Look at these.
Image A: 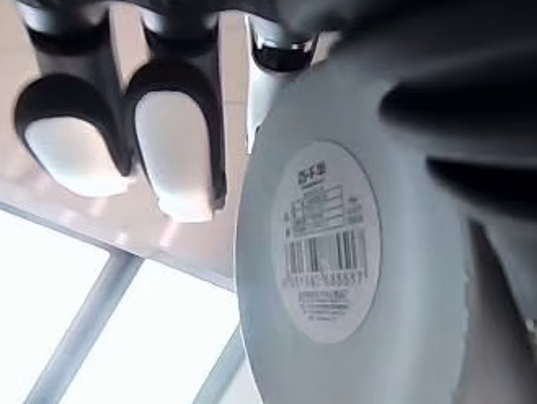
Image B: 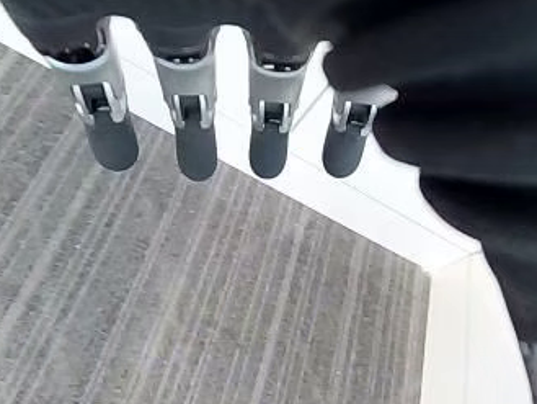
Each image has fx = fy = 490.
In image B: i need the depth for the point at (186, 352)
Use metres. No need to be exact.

About 0.68 m.

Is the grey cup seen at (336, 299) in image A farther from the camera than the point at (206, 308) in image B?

No.

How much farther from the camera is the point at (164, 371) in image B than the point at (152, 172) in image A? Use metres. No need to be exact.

0.53 m.

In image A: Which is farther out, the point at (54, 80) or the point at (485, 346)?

The point at (54, 80).

